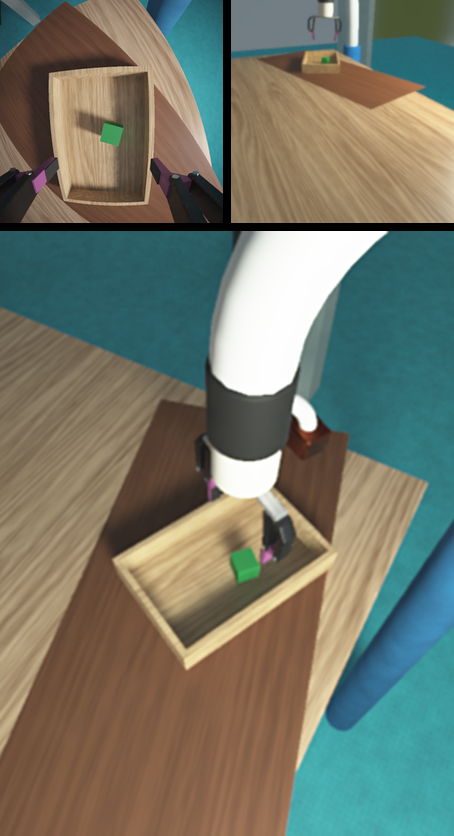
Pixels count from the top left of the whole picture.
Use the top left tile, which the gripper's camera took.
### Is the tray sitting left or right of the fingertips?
Left for the tray.

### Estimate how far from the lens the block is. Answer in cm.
17.7 cm from the camera.

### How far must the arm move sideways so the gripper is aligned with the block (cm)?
About 0.6 cm right, I think.

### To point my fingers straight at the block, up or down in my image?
Camera frame says up.

